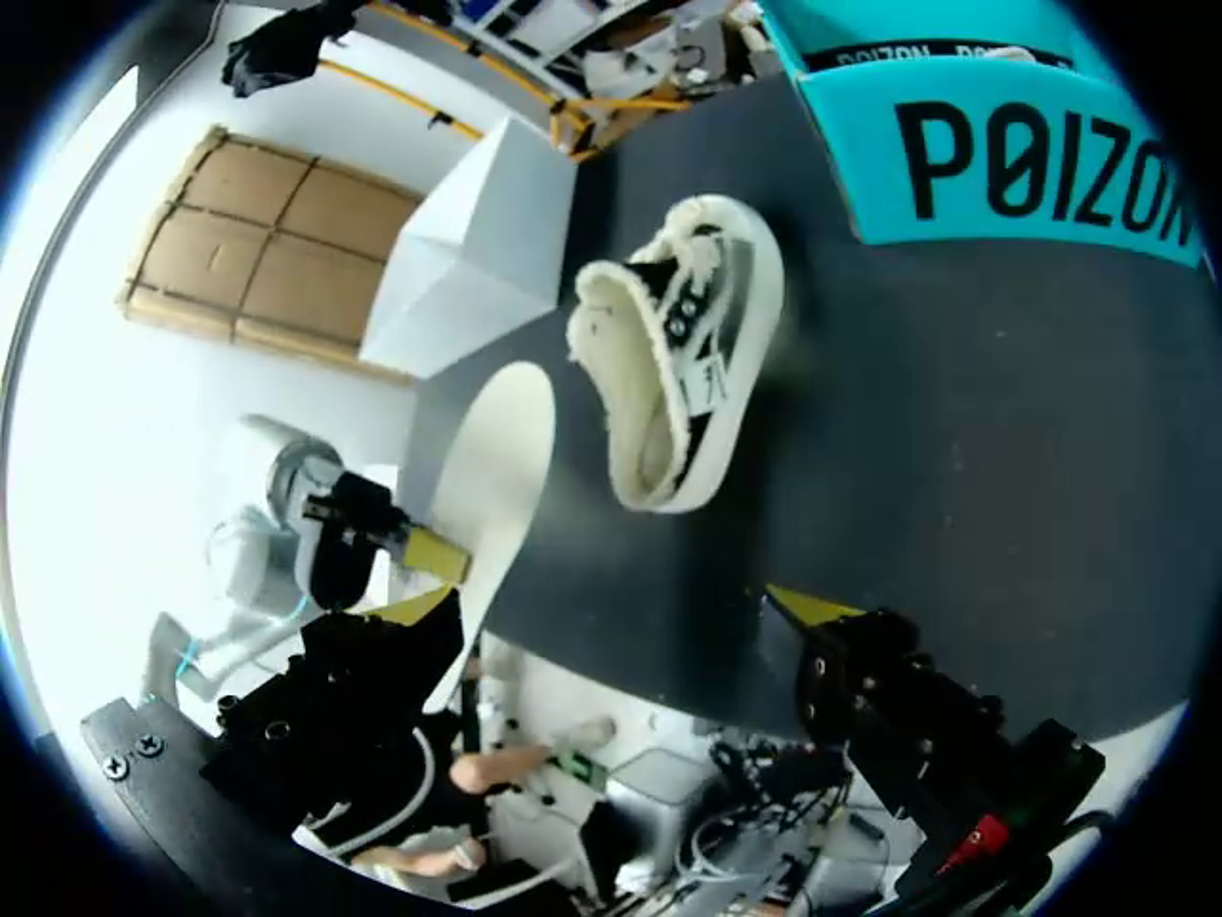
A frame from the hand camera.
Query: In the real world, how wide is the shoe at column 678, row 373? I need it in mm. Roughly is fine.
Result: Just about 139 millimetres.
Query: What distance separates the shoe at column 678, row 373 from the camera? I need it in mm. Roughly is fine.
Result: That's 232 millimetres.
